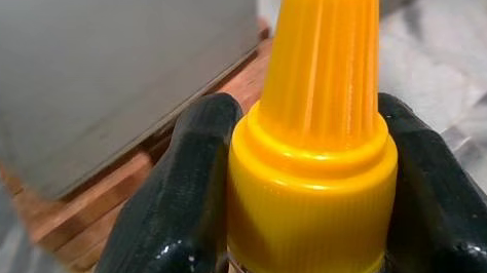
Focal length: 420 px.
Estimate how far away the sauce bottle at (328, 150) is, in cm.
6.9
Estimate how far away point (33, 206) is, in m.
0.666
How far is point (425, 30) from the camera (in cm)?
111.8
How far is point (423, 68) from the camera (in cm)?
104.0
